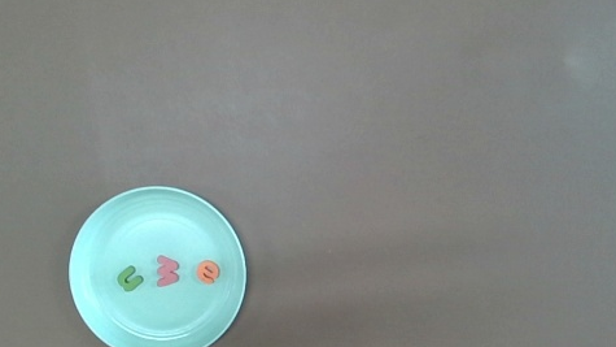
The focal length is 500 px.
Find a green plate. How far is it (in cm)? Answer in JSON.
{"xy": [158, 322], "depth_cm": 58.5}
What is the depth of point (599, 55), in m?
0.569
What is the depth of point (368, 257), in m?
0.588
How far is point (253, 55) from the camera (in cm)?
56.8
